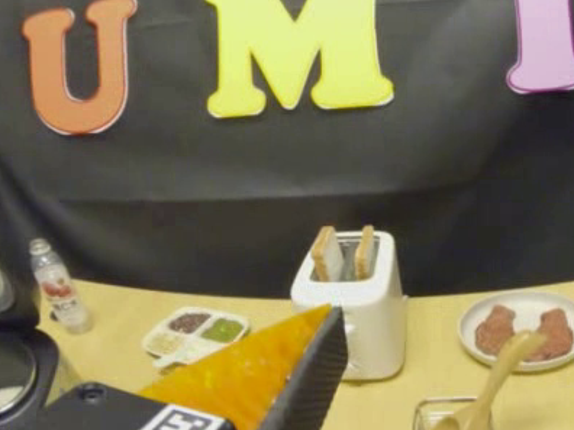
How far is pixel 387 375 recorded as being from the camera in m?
0.596

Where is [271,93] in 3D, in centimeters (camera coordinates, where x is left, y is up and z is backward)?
(3.6, 26.0, -87.9)

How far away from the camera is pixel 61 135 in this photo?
96.7cm

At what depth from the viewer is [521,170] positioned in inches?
31.89

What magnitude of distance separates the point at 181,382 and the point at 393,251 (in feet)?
1.949

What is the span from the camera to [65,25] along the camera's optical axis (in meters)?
0.881

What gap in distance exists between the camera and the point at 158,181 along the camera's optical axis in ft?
3.165

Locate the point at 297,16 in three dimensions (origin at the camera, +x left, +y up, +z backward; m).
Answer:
(-0.001, 0.422, -0.824)

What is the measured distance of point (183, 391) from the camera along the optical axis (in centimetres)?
10.9

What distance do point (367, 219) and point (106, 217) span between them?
0.585m

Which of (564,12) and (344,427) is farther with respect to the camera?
(564,12)

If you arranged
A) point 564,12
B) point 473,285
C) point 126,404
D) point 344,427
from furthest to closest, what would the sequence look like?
point 473,285
point 564,12
point 344,427
point 126,404

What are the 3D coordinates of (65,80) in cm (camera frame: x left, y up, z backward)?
(52.1, 29.1, -92.6)

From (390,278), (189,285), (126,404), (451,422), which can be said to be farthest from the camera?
(189,285)

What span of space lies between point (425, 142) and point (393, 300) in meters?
0.379

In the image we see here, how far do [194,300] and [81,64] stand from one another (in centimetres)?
59.3

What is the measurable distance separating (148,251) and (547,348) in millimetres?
812

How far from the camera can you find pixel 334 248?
2.234 feet

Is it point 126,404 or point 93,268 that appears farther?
point 93,268

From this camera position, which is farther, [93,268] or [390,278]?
[93,268]

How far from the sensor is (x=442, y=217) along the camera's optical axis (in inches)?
34.32

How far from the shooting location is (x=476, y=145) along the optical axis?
2.656ft

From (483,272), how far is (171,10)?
882 millimetres
